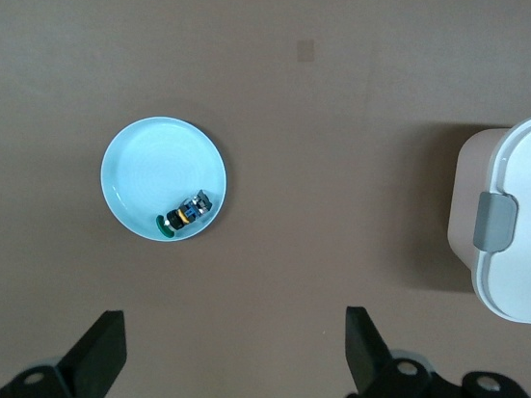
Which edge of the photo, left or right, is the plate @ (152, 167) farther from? right
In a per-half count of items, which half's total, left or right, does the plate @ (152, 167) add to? left
